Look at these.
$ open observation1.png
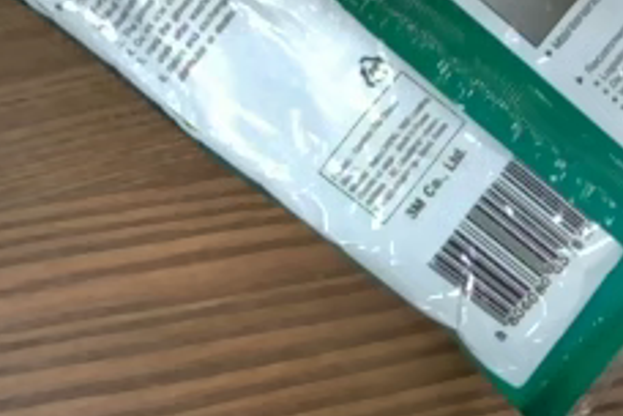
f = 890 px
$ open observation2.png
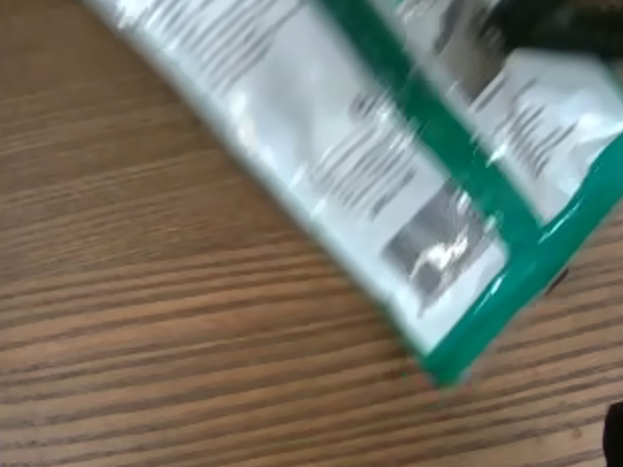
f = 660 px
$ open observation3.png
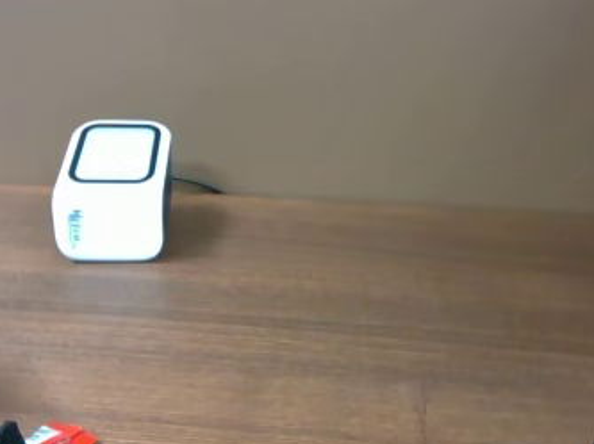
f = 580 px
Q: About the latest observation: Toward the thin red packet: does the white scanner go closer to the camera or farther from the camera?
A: closer
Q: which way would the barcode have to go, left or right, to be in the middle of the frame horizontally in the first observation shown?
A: left
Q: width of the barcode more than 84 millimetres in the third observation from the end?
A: nope
